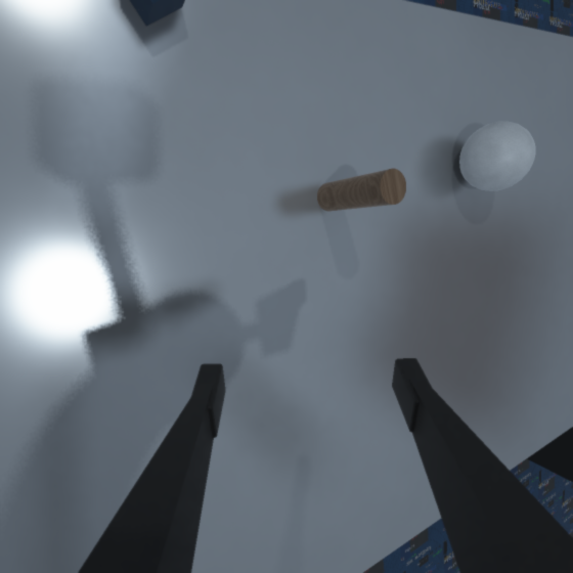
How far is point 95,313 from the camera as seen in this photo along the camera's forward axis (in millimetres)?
246

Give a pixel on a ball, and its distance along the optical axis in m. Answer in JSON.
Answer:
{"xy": [497, 156], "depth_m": 0.344}

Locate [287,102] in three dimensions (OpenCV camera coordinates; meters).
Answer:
(0.000, -0.147, 0.293)

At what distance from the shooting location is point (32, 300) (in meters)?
0.228

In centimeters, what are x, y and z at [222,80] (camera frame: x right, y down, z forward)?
(-4.7, -15.0, 26.7)

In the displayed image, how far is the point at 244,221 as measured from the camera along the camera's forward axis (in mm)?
288

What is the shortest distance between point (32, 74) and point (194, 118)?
0.096 metres

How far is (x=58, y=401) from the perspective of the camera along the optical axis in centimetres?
24.2

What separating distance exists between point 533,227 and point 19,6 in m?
0.551

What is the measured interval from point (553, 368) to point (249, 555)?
49.6 cm

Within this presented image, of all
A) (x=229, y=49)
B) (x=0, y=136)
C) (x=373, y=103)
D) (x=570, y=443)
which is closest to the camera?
(x=0, y=136)

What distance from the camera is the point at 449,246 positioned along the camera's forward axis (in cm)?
40.5

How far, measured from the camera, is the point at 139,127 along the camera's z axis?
0.245 m

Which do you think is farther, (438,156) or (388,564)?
(388,564)

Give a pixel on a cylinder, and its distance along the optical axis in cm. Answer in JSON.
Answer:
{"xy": [363, 190], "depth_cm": 26.4}

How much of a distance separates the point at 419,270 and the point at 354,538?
29.2 cm

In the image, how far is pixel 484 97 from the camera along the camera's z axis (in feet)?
1.323

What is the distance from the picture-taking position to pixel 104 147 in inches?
9.32

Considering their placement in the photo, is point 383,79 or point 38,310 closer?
point 38,310
